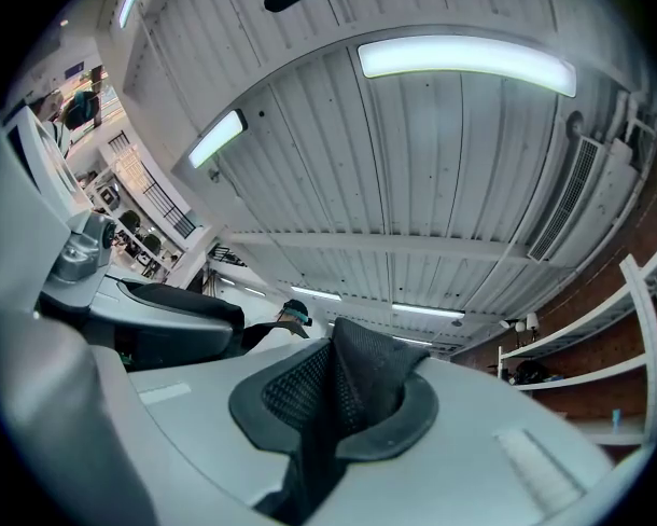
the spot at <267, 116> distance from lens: 4.1 feet
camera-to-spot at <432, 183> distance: 4.1 feet
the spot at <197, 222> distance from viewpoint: 24.6 feet
